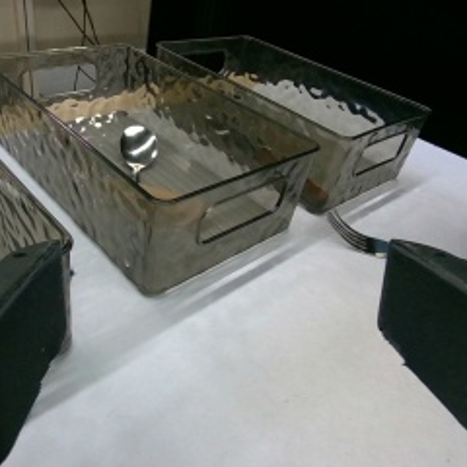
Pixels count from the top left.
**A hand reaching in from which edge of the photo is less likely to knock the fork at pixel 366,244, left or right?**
left

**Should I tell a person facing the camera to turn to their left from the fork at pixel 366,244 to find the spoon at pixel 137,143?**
no

